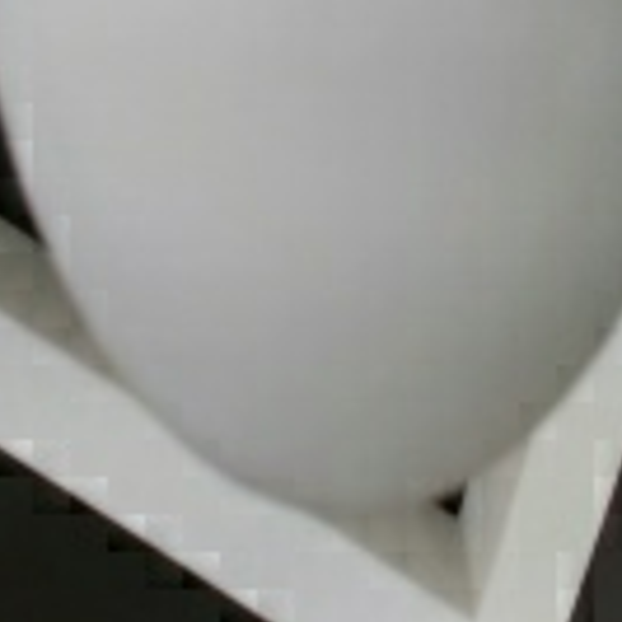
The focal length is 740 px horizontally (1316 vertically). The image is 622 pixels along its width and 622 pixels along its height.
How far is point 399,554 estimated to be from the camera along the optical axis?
0.192 metres

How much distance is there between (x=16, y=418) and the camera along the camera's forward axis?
18.1 centimetres

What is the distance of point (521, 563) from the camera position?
0.610ft

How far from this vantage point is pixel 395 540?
19.4cm

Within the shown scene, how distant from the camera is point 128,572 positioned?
0.224 meters

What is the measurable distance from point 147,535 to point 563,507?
0.102 meters

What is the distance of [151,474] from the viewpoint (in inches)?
7.20

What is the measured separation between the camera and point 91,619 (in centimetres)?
22.7

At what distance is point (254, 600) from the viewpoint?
0.618 ft

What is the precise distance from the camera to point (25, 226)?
0.666 ft

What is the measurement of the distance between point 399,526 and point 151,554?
0.076 m

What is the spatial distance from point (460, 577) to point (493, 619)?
0.035 ft

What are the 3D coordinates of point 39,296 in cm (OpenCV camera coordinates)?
(-7.0, -0.2, 18.8)

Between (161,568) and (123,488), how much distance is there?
0.142 feet

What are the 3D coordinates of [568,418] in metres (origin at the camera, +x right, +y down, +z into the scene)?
(0.060, 0.014, 0.177)

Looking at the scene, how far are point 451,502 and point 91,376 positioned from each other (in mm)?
101

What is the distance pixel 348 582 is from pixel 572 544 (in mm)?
54

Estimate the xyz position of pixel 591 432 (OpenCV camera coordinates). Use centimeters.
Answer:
(6.5, 1.6, 17.8)
